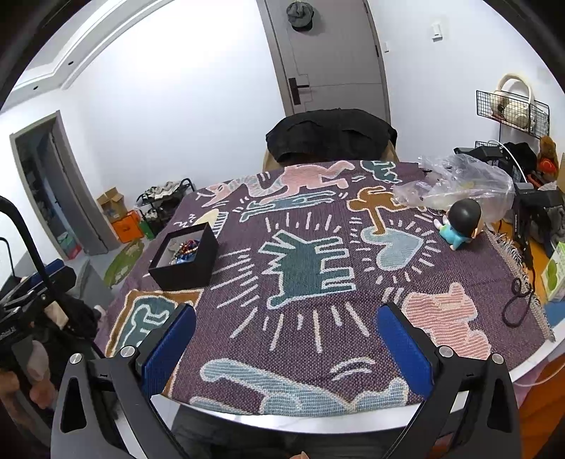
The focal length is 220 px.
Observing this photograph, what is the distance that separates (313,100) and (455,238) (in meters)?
1.645

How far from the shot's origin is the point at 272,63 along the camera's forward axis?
127.1 cm

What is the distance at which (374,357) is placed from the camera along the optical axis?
8.16 inches

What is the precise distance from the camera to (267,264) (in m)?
0.366

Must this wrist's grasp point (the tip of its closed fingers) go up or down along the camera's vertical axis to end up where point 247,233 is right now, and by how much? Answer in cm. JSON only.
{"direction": "up", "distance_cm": 5.7}

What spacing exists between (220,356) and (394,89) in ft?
6.182

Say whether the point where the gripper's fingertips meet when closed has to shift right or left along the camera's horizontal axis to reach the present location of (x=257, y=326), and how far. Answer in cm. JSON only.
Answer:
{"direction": "left", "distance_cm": 3.9}

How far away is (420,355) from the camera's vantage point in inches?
2.47

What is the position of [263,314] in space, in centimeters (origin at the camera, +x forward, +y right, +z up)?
(28.8, -3.1, -9.9)

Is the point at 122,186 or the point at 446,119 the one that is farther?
the point at 122,186

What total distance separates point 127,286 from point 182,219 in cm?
26.5

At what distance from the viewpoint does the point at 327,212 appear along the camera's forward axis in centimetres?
45.3

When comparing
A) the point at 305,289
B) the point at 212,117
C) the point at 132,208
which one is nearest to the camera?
the point at 305,289

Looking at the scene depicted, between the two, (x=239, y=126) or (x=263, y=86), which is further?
(x=239, y=126)

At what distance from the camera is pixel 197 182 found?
194.6 centimetres

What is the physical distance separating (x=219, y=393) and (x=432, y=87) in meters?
1.473

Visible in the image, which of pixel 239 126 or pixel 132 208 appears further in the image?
pixel 132 208

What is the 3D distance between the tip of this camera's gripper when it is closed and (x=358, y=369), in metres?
0.148

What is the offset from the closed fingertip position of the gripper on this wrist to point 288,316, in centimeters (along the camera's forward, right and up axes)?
(14.8, 0.2, -6.1)

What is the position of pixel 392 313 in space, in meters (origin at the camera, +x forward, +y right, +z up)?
(0.094, 0.052, -0.034)

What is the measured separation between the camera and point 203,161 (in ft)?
5.969

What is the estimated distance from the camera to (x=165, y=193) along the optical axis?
5.809 feet

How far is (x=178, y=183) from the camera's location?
187.0 centimetres

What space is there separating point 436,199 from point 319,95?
157.0cm

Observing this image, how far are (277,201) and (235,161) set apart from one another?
1.499m

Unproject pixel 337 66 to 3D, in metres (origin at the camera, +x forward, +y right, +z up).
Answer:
(1.264, 0.408, 1.391)

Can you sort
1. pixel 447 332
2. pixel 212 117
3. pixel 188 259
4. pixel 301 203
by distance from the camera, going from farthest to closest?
1. pixel 212 117
2. pixel 301 203
3. pixel 188 259
4. pixel 447 332
